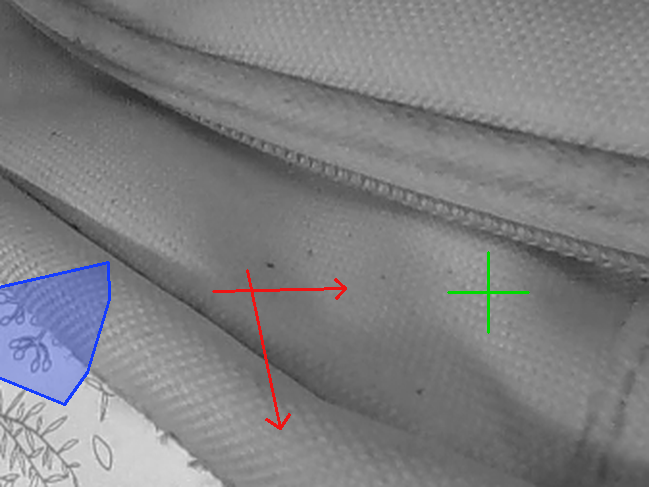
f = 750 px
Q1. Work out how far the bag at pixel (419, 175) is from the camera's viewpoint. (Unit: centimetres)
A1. 7.4 cm

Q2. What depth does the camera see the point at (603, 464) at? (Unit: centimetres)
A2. 6.3 cm

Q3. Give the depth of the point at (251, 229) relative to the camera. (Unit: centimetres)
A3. 7.8 cm

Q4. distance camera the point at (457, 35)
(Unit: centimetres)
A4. 7.1 cm

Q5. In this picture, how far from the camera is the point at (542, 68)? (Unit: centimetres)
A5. 6.7 cm

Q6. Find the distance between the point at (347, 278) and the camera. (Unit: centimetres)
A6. 7.4 cm

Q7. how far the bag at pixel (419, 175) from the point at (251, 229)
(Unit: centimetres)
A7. 1.8 cm

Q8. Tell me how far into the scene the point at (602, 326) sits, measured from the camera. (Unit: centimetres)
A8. 6.7 cm

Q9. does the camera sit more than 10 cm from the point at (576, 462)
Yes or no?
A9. No

